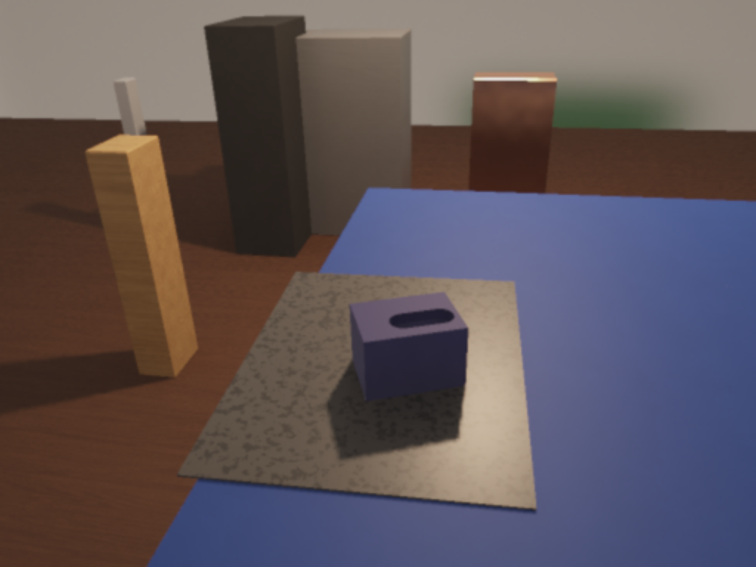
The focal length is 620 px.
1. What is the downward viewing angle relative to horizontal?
28°
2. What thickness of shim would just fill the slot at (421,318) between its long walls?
3 cm
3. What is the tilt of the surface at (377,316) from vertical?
90°
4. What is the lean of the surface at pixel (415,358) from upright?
0°
